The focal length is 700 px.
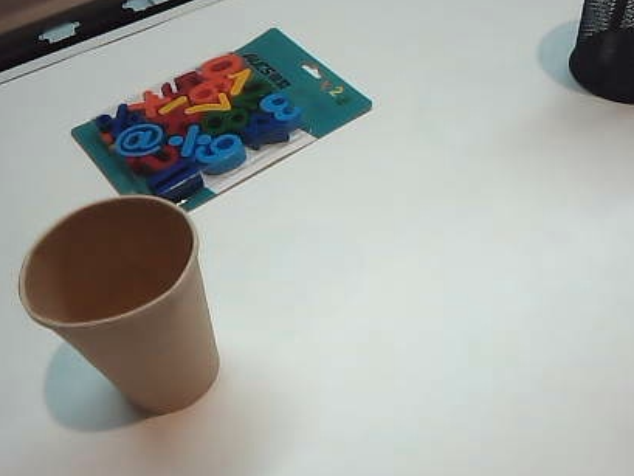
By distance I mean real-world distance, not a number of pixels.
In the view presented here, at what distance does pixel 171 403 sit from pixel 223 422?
0.090 ft

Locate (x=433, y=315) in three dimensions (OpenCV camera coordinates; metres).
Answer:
(0.062, 0.041, 0.372)

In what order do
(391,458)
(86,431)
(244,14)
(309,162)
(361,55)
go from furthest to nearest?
(244,14), (361,55), (309,162), (86,431), (391,458)

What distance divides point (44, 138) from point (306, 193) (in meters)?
0.205

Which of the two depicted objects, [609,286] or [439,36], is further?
[439,36]

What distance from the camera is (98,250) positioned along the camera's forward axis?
1.103ft

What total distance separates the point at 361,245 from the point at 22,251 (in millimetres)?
211

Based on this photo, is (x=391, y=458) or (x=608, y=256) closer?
(x=391, y=458)

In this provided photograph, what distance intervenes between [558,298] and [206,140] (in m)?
0.245

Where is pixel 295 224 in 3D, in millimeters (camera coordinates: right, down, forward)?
(-13, -8, 429)

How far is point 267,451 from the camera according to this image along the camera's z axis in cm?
33.2

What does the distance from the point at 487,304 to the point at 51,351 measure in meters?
0.238

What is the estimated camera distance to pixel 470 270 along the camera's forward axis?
38.9 cm

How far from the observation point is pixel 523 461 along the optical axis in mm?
314

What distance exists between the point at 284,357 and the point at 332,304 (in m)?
0.041

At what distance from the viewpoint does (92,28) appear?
1.995 ft

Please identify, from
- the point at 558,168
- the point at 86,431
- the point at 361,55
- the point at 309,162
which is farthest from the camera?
the point at 361,55

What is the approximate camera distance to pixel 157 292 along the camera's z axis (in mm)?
361

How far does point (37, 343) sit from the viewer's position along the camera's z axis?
392mm

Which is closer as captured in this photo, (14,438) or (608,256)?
(14,438)

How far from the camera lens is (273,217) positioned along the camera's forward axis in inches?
17.14

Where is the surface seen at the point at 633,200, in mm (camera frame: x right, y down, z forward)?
(184, -22, 408)

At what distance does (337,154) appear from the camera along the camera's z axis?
467 millimetres
